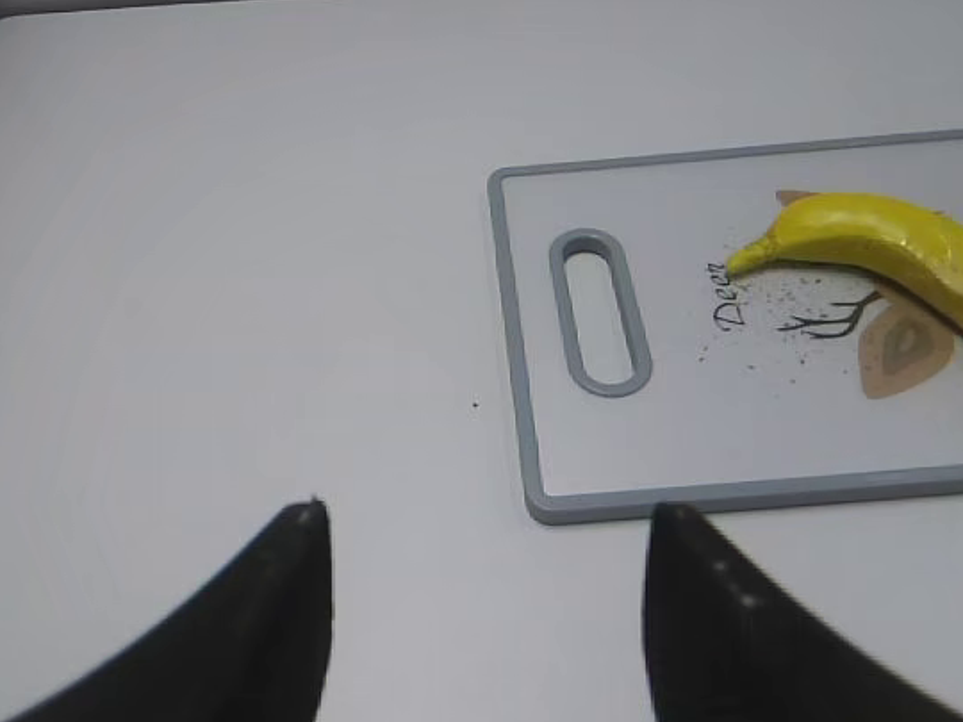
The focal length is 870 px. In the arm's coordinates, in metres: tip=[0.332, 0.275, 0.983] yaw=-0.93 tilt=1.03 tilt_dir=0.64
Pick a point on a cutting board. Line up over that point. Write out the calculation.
Cutting board: at (790, 385)
Spot straight below the gripper: below the image
Gap right in the image ≈ 0.144 m
Gap up in the image ≈ 0.185 m
Image right, in the arm's axes = (cos(yaw), sin(yaw)) = (cos(-0.93), sin(-0.93)) = (0.598, -0.802)
Image up, in the arm's axes = (-sin(yaw), cos(yaw)) = (0.802, 0.598)
Move = gap right × image right + gap up × image up = 0.144 × (0.598, -0.802) + 0.185 × (0.802, 0.598) = (0.234, -0.005) m
New position = tip + move = (0.332, 0.275) + (0.234, -0.005) = (0.566, 0.270) m
Distance to move = √(0.234² + (-0.005)²) = 0.234 m
Already lined up (within 0.02 m)? 0.234 ≥ 0.02, so no
